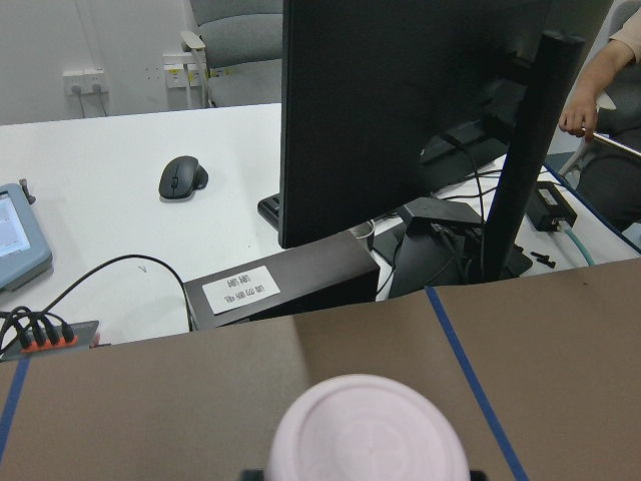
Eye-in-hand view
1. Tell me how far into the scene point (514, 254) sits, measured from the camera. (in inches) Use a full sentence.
Point (514, 254) has a depth from the camera of 26.9 inches.
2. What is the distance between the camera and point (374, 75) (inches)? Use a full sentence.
The depth of point (374, 75) is 15.8 inches.
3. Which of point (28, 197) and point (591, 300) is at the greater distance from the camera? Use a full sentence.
Comparing point (591, 300) and point (28, 197), the more distant object is point (28, 197).
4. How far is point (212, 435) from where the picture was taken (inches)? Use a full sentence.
The depth at point (212, 435) is 14.8 inches.
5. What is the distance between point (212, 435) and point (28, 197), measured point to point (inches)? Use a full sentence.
In the real scene, point (212, 435) and point (28, 197) are separated by 23.0 inches, point to point.
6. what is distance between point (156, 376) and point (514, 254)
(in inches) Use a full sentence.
Point (156, 376) and point (514, 254) sit about 20.4 inches from each other.
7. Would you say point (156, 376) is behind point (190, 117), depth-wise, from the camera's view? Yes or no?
no
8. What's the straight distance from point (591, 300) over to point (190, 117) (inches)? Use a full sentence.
The straight-line distance between point (591, 300) and point (190, 117) is 32.2 inches.
